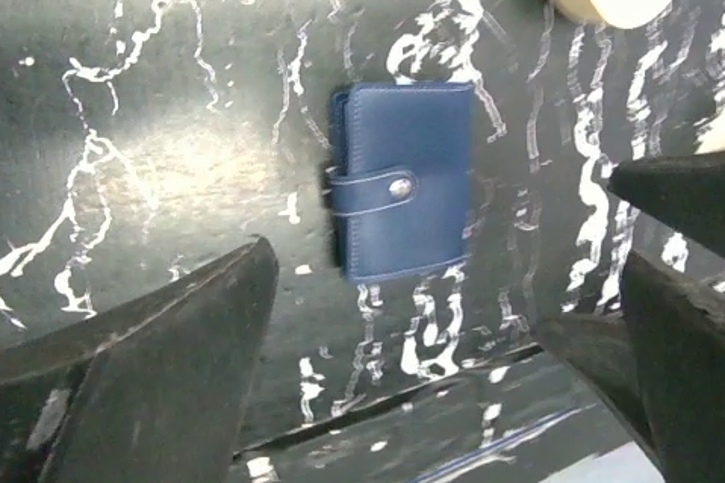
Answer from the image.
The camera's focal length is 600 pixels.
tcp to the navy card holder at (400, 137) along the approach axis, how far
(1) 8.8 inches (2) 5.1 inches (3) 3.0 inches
(2) 5.1 inches
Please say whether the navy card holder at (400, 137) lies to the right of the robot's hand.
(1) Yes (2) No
(2) No
